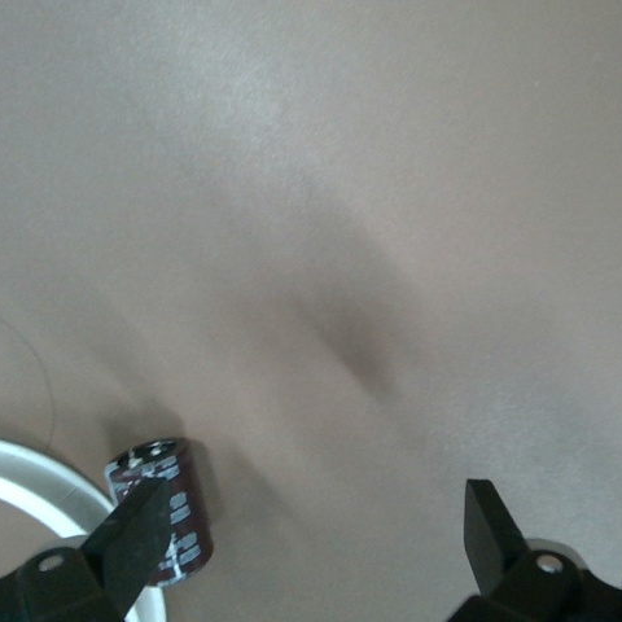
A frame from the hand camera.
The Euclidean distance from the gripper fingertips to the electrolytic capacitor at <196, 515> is 2.0 inches.
